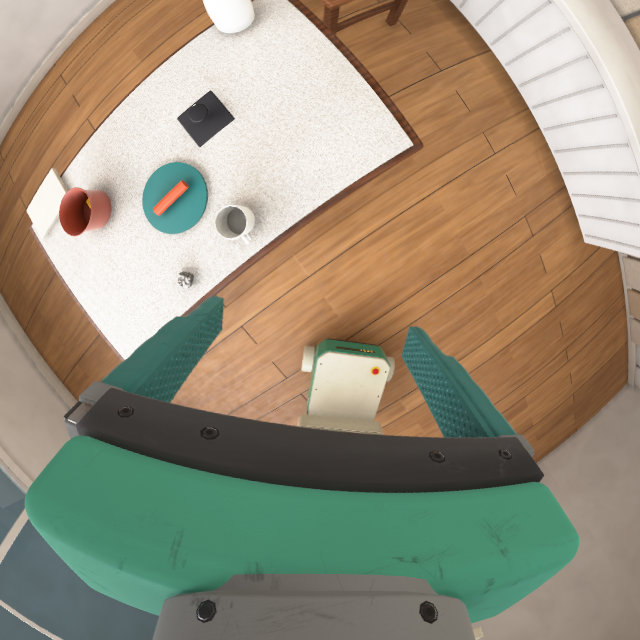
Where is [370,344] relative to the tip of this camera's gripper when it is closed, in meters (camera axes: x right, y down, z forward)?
(0.264, 0.121, 1.352)

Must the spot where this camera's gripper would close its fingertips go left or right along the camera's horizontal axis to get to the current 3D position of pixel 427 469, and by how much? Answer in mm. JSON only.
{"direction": "right", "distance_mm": 30}

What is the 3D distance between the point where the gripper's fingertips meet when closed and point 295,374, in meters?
1.506

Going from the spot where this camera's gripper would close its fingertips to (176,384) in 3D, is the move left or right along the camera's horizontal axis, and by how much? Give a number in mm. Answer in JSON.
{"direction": "left", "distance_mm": 64}

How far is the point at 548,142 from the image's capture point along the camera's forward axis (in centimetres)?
112.2

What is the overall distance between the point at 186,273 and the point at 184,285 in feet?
0.099

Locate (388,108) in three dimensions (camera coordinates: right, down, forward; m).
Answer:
(0.163, -0.502, 0.593)

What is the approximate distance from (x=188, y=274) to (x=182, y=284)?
29mm

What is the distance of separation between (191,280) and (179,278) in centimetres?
3.1

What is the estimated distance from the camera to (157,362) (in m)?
0.111

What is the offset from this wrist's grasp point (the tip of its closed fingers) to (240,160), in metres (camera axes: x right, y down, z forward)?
(-0.181, -0.375, 0.418)

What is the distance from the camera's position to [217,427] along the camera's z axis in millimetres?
70

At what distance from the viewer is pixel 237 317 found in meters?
1.554

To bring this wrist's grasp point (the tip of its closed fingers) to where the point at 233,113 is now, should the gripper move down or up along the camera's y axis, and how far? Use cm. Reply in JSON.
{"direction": "up", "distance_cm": 48.9}

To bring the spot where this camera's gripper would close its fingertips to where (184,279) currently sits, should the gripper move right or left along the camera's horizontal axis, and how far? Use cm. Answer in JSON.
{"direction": "left", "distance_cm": 32.8}

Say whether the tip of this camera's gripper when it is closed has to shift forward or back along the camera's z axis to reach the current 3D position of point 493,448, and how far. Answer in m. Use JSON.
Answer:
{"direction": "back", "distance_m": 0.133}

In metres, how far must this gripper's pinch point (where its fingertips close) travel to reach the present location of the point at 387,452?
0.141

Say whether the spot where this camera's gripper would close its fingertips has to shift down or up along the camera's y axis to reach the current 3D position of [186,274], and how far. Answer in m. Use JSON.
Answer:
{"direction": "up", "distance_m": 0.117}

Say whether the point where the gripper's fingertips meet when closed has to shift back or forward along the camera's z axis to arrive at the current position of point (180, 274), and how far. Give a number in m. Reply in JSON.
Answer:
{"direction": "forward", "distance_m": 0.481}

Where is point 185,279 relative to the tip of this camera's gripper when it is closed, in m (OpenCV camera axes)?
(-0.325, -0.104, 0.485)
